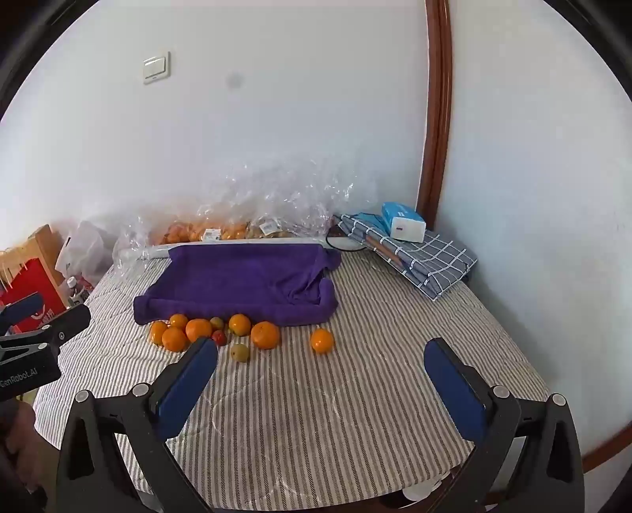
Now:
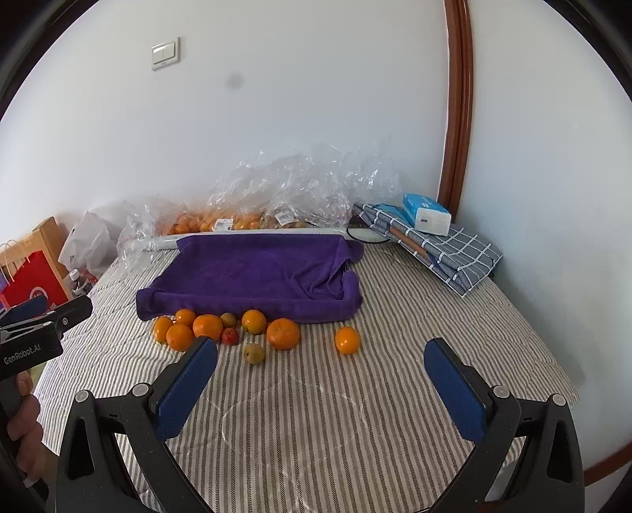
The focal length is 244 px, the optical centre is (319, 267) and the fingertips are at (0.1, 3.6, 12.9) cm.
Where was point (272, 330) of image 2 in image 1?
[255, 332]
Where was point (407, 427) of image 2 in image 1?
[375, 419]
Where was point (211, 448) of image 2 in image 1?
[203, 436]
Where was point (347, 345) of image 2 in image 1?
[322, 345]
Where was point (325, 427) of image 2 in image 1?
[301, 417]
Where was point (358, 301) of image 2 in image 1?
[333, 305]
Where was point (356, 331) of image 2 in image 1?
[330, 332]
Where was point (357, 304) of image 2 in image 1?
[332, 308]
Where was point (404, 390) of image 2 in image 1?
[373, 386]
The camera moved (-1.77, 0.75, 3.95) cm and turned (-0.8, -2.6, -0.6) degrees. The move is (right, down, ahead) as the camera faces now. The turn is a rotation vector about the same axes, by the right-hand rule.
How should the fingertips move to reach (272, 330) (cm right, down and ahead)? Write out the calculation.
Same point in image 1: (255, 332)
Lens distortion: small
Corrected for the turn = (255, 332) rotated by (0.8, 2.6, 0.6) degrees = (266, 327)
Shift in x = 266 - 272 = -6 px, too small to triangulate
Depth by eye ~ 29.6 cm
Right of the camera ~ -5.9 cm
Down from the camera ~ 7.9 cm
Offset = (right, down, depth) - fingertips = (-5.9, 7.9, 29.6) - (0.1, 3.6, 12.9) = (-6.0, 4.3, 16.7) cm
Between the fingers? no
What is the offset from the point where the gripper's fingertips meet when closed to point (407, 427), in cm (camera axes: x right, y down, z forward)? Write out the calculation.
Same point in image 1: (375, 419)
Lens distortion: too large to triangulate
Depth by eye ~ 21.0 cm
Right of the camera ~ 9.5 cm
Down from the camera ~ 17.3 cm
Offset = (right, down, depth) - fingertips = (9.5, 17.3, 21.0) - (0.1, 3.6, 12.9) = (9.4, 13.7, 8.1) cm
Between the fingers? no
